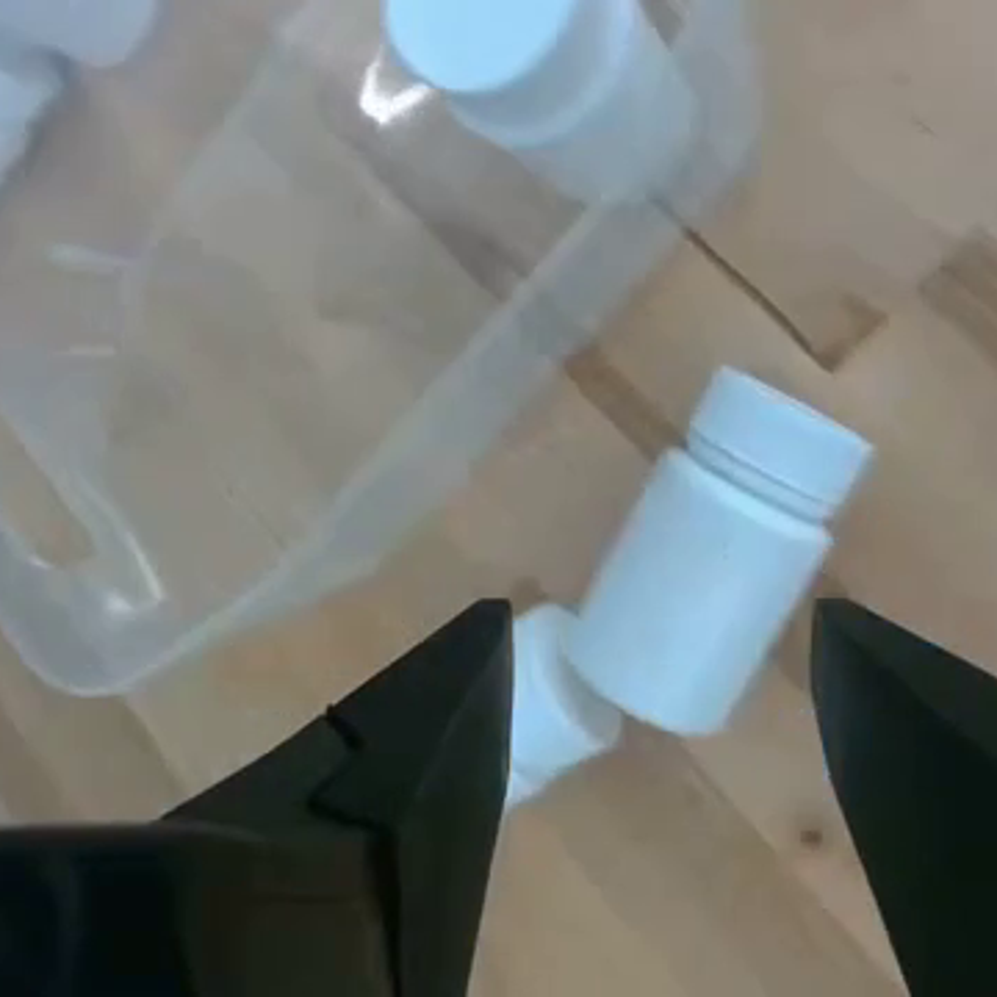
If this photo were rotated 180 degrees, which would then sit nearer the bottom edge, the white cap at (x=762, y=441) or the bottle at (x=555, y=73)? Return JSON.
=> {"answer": "the bottle"}
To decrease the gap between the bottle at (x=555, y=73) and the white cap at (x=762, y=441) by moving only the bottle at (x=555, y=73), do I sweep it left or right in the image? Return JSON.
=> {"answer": "right"}
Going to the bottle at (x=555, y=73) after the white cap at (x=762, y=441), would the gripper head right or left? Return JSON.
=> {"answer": "left"}
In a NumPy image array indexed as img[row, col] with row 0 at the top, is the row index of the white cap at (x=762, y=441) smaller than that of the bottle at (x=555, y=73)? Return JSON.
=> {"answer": "no"}
